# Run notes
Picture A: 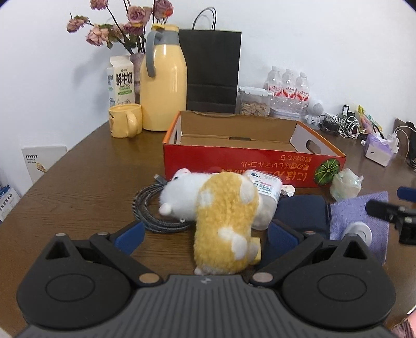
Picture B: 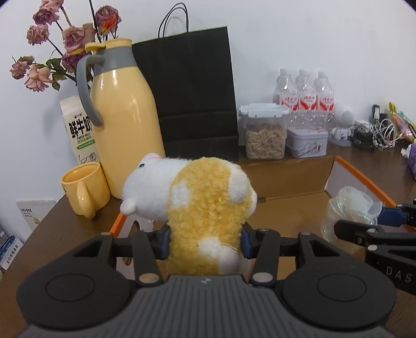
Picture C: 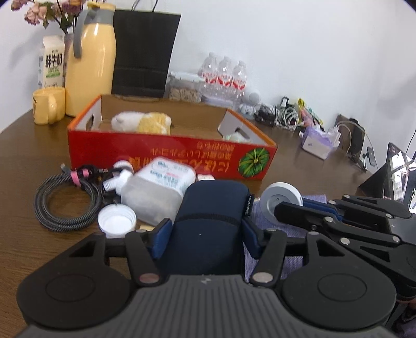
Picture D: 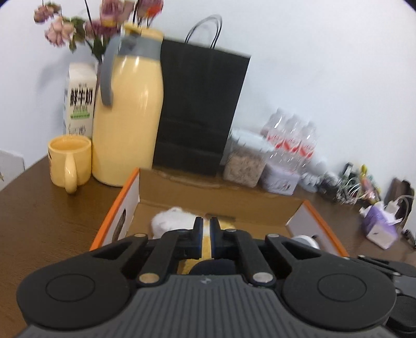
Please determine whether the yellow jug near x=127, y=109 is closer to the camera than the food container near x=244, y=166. yes
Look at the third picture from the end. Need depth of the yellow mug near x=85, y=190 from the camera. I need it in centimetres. 29
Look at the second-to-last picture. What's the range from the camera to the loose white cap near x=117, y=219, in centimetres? 18
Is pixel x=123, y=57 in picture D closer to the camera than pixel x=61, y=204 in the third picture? no
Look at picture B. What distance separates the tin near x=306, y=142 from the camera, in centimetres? 44
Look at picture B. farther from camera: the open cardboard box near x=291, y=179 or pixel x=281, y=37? pixel x=281, y=37
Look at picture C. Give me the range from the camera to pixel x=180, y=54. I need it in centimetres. 62
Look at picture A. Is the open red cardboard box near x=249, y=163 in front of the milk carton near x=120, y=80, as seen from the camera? yes
